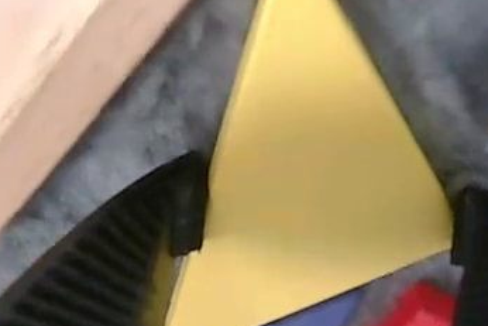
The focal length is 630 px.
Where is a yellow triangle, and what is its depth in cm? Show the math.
Pixel: (329, 199)
Endpoints: (219, 140), (446, 202)
Apparent size = √((446 - 219)² + (202 - 140)²) = 235 px
Real size ≈ 4.2 cm
Depth = focal length × real size / apparent size = 630 × 4.2 / 235 = 11.3 cm
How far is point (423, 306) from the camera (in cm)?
12.8
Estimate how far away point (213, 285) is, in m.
0.126
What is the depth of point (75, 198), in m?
0.126
